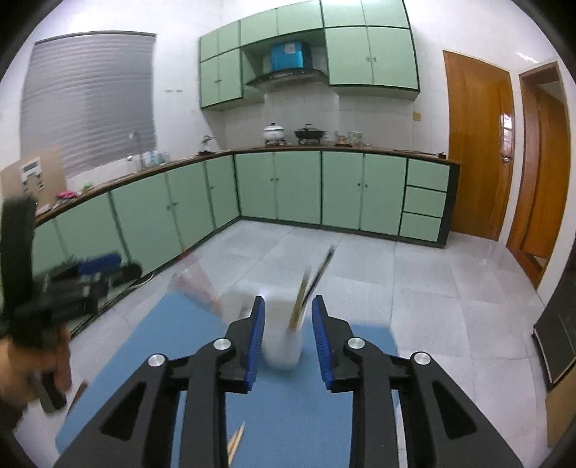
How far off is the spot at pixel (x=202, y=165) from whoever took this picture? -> about 1.79 m
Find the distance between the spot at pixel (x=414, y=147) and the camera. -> about 1.83 m
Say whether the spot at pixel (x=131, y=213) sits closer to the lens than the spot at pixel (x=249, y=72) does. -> yes
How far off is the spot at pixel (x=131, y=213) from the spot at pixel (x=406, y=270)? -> about 2.01 m
